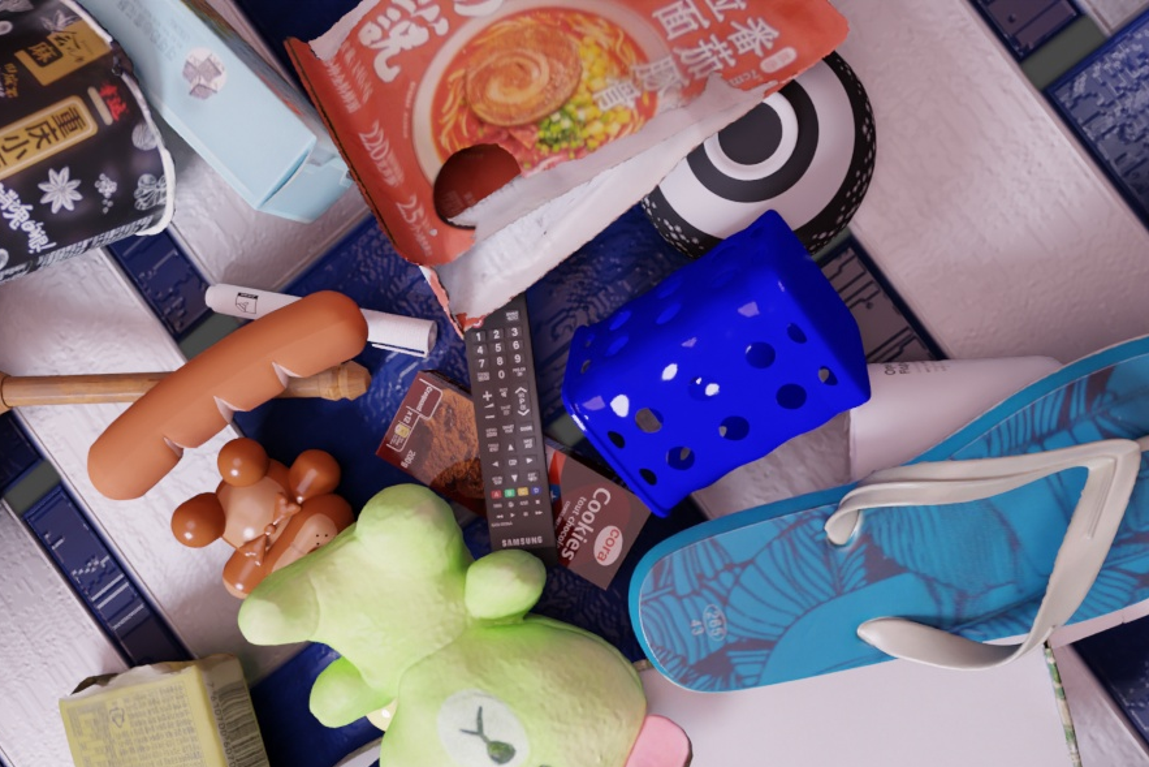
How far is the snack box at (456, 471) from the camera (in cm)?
63.3
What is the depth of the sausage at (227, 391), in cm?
61.6
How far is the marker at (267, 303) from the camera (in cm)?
65.4
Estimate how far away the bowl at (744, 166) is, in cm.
57.5
